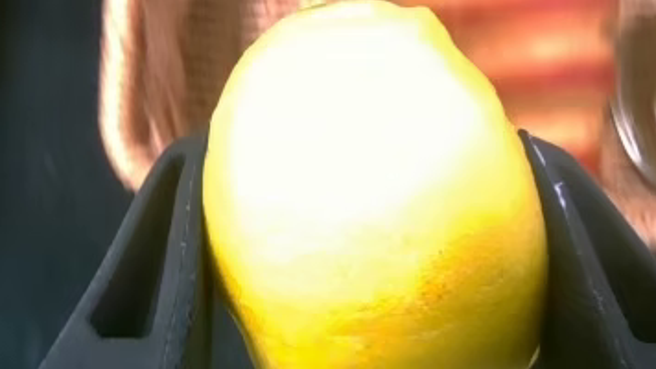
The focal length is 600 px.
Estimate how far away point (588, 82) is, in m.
0.186
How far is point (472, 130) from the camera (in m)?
0.101
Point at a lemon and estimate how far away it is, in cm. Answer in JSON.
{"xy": [376, 237], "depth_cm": 9.5}
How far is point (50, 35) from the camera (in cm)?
22.6
